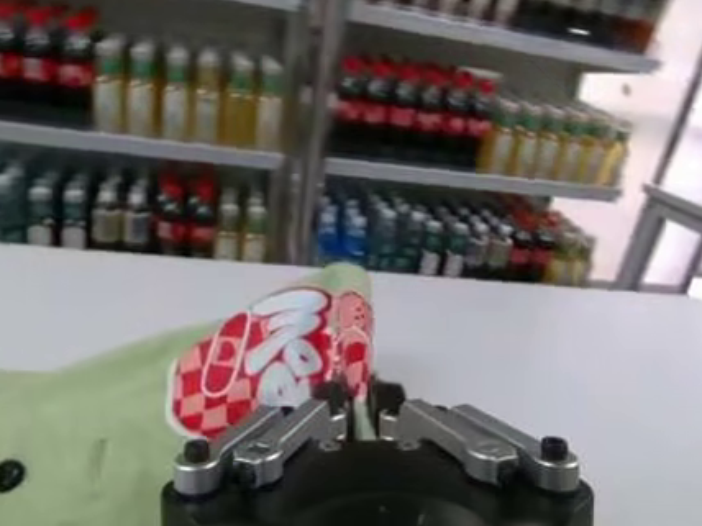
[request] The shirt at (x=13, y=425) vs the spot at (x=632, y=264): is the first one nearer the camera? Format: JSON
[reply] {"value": true}
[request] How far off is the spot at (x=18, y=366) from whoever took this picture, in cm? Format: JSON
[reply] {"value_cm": 33.9}
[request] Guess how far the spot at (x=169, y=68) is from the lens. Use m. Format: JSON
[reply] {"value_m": 1.177}
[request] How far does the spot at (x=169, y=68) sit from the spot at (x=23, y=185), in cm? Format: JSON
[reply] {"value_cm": 44.1}
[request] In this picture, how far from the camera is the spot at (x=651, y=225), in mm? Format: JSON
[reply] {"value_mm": 1428}
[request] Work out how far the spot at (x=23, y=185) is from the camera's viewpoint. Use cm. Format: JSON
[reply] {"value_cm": 121.2}
